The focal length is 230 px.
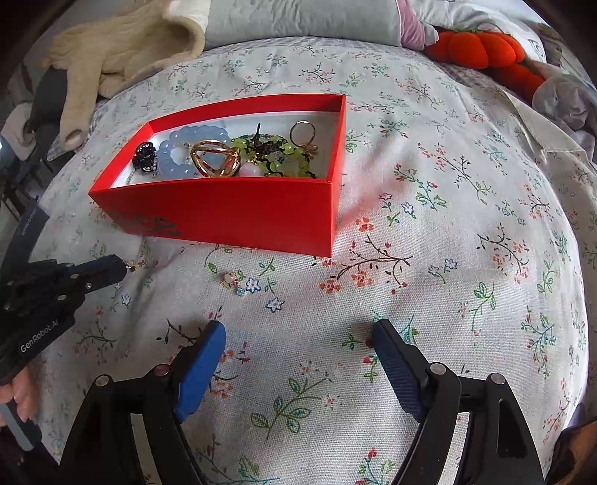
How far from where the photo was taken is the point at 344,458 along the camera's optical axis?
0.080 m

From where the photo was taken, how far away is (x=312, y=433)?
0.087m

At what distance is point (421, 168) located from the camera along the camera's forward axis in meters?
0.160

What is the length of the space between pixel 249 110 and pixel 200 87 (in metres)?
0.315

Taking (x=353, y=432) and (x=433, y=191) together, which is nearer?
(x=353, y=432)

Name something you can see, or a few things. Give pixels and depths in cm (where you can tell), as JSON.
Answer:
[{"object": "floral cotton bedspread", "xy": [447, 231], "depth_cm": 13.4}, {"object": "small gold earring", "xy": [130, 266], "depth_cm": 15.0}, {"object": "red cardboard box", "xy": [231, 220], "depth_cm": 11.4}, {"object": "gold ring", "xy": [215, 160]}, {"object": "bed cover", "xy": [428, 291], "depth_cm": 11.7}]

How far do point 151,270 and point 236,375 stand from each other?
0.321 ft

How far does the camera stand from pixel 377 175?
160 millimetres

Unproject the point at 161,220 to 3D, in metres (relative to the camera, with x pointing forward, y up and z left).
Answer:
(0.127, 0.027, 0.089)

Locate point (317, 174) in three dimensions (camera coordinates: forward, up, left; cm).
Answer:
(10.2, 4.1, -0.8)

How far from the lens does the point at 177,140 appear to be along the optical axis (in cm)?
14.9

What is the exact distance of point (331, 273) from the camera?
13.0 centimetres

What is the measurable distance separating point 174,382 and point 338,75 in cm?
40.6

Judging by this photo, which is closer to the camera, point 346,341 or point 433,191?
point 346,341

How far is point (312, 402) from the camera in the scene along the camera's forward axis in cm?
9.6

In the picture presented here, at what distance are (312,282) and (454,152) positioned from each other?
0.633 ft

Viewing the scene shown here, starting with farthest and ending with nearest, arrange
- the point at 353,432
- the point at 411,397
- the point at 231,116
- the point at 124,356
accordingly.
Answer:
the point at 231,116 > the point at 124,356 > the point at 353,432 > the point at 411,397

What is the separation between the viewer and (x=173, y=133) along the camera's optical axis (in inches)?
5.88
